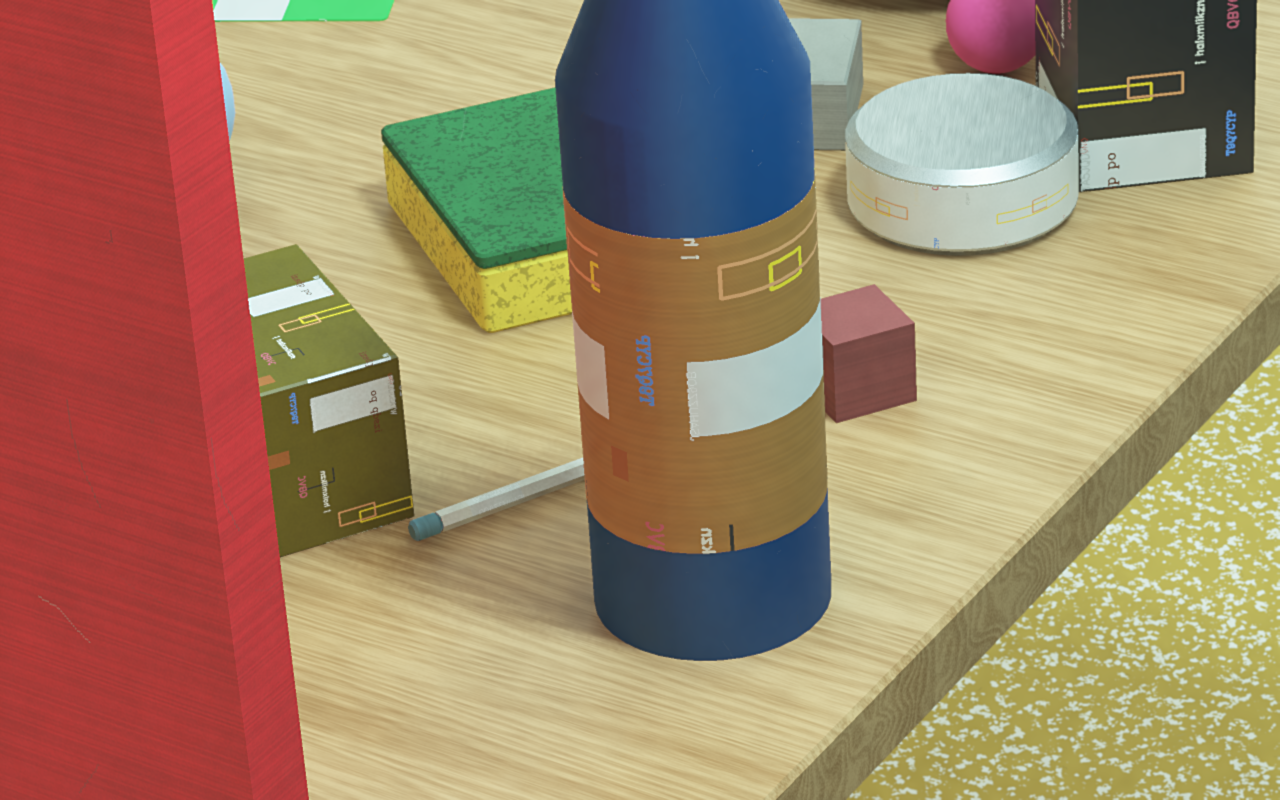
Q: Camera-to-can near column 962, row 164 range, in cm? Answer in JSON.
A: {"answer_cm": 151}
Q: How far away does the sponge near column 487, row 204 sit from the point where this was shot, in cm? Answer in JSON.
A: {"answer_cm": 151}
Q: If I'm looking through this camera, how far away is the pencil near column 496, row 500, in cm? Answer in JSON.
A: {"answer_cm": 139}
